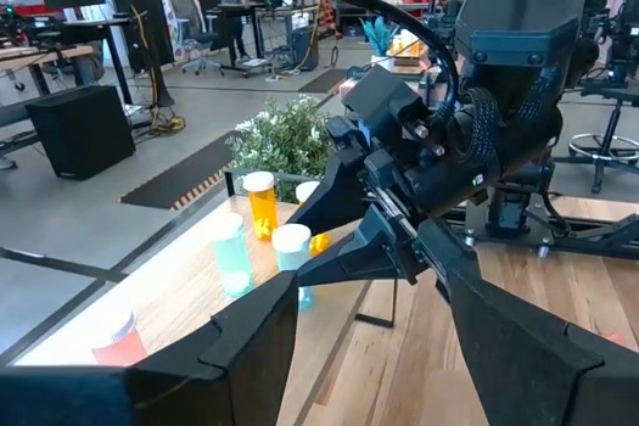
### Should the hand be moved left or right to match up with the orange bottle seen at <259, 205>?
Hmm, left.

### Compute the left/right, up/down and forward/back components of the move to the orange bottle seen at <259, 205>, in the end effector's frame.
You'd move 9.0 centimeters to the left, 5.3 centimeters down and 24.6 centimeters forward.

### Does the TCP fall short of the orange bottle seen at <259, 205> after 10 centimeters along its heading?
yes

